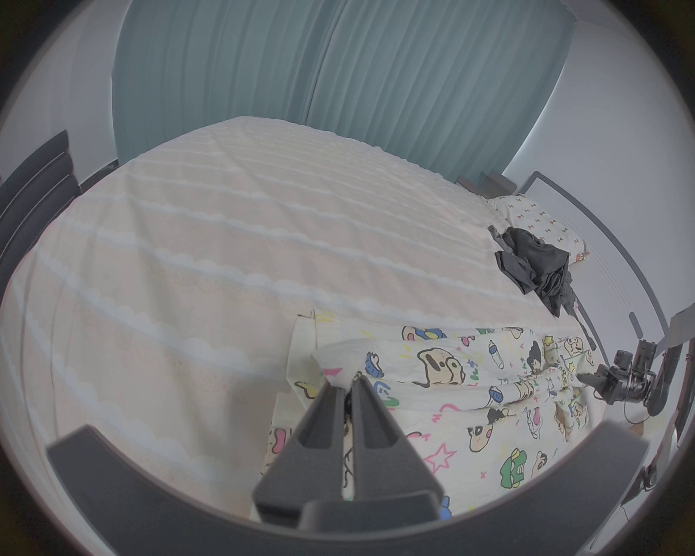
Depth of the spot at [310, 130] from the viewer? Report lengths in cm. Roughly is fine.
Around 77 cm.
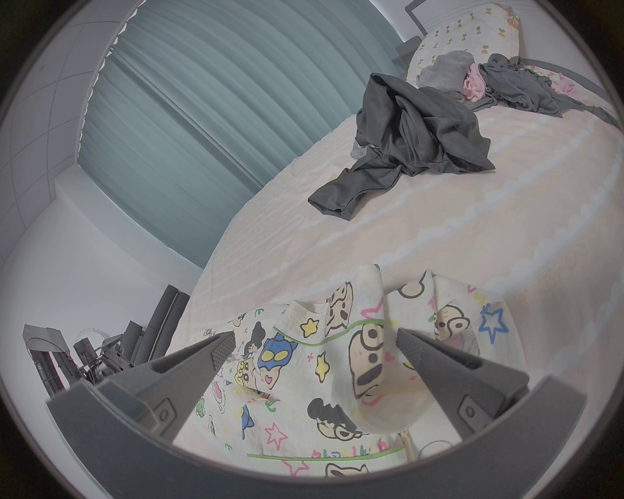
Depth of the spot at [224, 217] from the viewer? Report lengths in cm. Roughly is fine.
Around 168 cm.
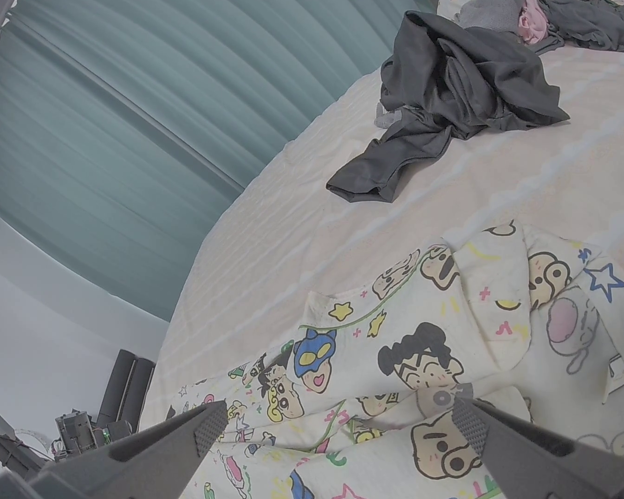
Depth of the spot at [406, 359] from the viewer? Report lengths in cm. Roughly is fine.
Around 13 cm.
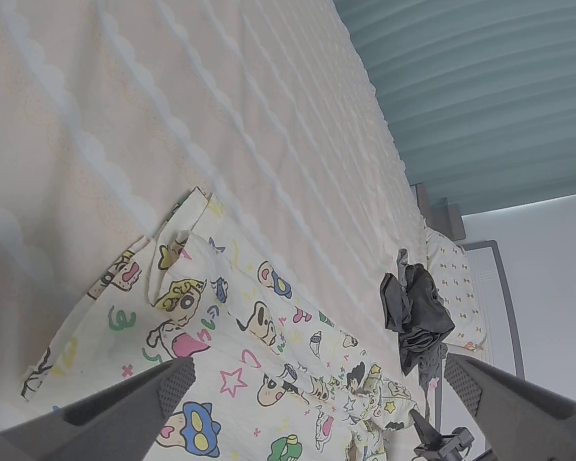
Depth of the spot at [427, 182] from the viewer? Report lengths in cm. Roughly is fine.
Around 164 cm.
